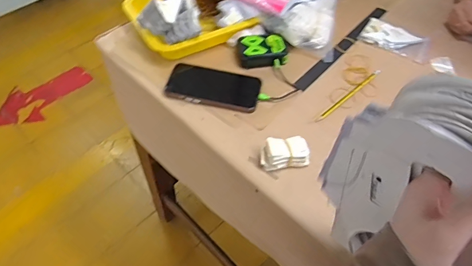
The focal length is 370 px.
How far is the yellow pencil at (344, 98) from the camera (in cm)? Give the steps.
Edges: (317, 120), (380, 70)
Real span across the line of sight ≈ 14.2 cm
Span in the image = √((380 - 317)² + (120 - 70)²) = 80 px
Depth = focal length · real span / span in the image = 370 · 14.2 / 80 = 65.7 cm
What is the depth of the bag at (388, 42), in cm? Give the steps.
Edges: (364, 28), (427, 52)
Real span across the line of sight ≈ 13.6 cm
Span in the image = √((427 - 364)² + (52 - 28)²) = 67 px
Depth = focal length · real span / span in the image = 370 · 13.6 / 67 = 75.1 cm
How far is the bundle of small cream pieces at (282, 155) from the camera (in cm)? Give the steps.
Edges: (260, 153), (310, 153)
Real span across the line of sight ≈ 7.6 cm
Span in the image = 310 - 260 = 50 px
Depth = focal length · real span / span in the image = 370 · 7.6 / 50 = 56.2 cm
